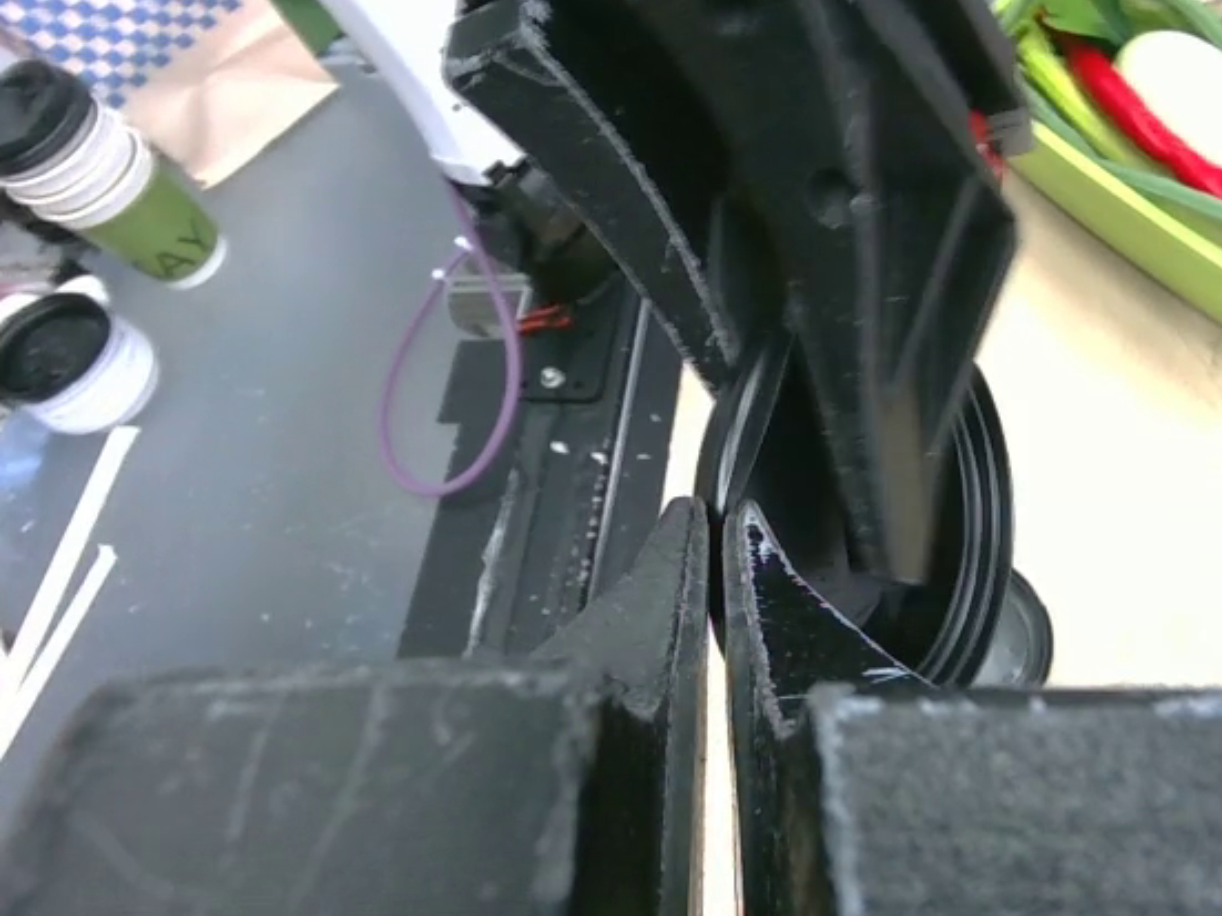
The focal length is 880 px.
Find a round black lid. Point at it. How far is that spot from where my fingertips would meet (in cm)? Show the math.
Where the fingertips would meet: at (719, 518), depth ~ 14.9 cm
Round black lid: at (52, 338), depth ~ 63.6 cm
Ahead = object depth - fingertip depth = 63.6 - 14.9 = 48.7 cm
Right of the fingertips ~ -49.7 cm
Down from the fingertips ~ -7.3 cm
Straight-line distance = sqrt(ahead**2 + right**2 + down**2) = sqrt(48.7**2 + (-49.7)**2 + (-7.3)**2) = 70.0 cm
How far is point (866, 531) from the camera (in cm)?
16.4
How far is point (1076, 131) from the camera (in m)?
0.54
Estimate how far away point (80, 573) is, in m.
0.61
